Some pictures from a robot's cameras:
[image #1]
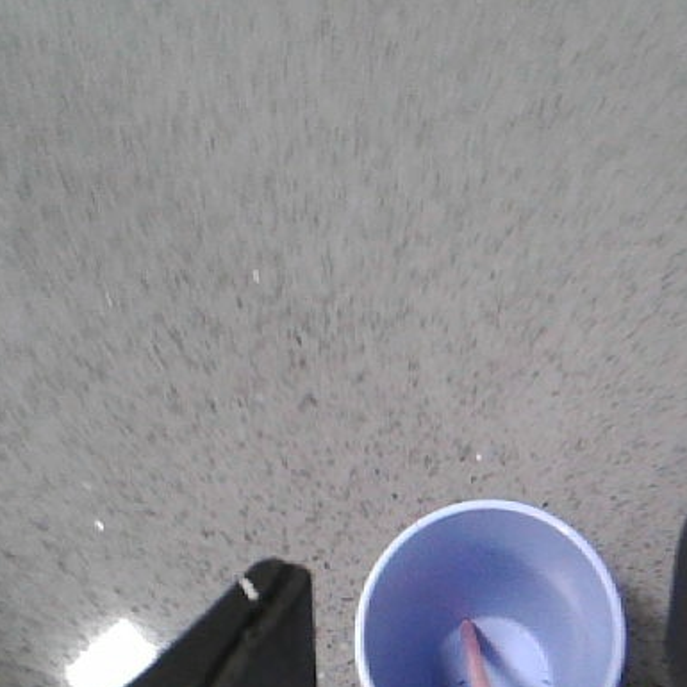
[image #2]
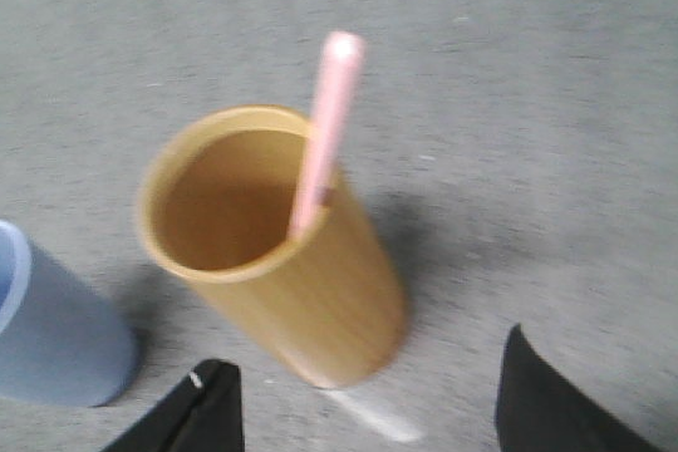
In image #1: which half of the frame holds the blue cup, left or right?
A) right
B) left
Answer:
A
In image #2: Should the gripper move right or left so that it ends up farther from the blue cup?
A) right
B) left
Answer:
A
